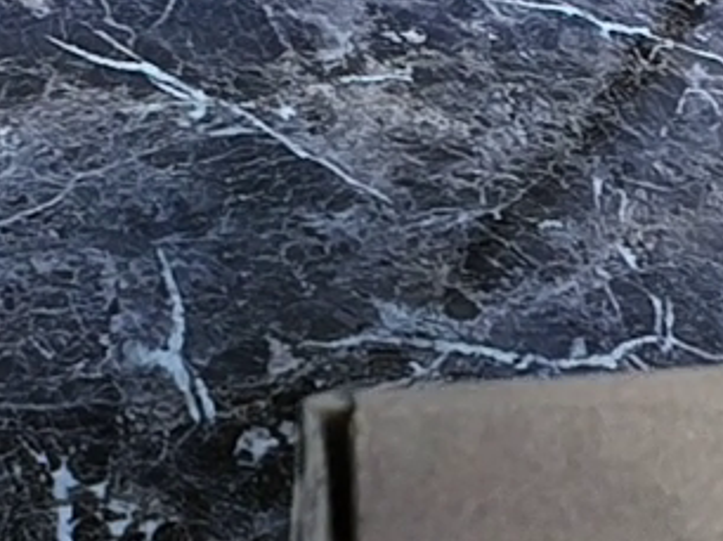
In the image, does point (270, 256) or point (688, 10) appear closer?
point (270, 256)

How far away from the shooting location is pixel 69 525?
0.23 m

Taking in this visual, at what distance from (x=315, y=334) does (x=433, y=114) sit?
0.15 meters

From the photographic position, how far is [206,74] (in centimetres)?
36.0

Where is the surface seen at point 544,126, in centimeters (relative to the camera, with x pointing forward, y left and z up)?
(43.2, -10.0, 7.9)

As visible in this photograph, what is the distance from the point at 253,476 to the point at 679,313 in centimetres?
23.9

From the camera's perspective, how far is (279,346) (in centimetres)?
29.5

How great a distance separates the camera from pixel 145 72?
0.35 meters

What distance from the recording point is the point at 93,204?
0.983 ft

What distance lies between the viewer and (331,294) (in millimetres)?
317

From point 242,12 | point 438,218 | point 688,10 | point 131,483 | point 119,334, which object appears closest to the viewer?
point 131,483

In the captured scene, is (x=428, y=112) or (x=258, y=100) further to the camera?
(x=428, y=112)

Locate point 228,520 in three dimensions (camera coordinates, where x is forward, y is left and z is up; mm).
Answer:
(251, 43, -81)

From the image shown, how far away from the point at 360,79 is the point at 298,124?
0.170ft

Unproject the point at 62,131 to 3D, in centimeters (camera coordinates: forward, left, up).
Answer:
(31.3, 12.1, 5.8)

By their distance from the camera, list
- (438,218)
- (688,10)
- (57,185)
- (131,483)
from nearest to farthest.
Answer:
(131,483) < (57,185) < (438,218) < (688,10)

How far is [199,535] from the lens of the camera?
245 mm

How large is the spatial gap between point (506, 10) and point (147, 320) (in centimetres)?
31.9

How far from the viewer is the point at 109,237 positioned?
29.4 centimetres

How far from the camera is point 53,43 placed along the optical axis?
337 millimetres

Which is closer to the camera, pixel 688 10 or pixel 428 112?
pixel 428 112

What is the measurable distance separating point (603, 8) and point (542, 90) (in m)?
0.14

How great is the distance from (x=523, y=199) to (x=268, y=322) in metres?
0.15
